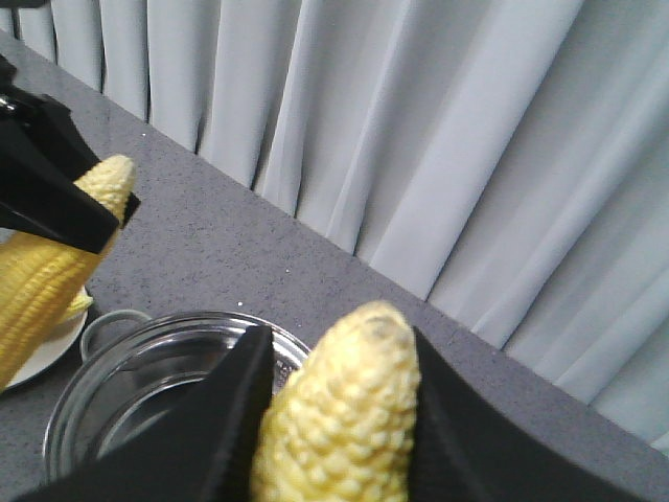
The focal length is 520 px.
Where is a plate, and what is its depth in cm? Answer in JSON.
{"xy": [64, 335], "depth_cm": 56.9}
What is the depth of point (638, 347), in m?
0.611
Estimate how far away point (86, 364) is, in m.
0.432
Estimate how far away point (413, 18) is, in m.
0.560
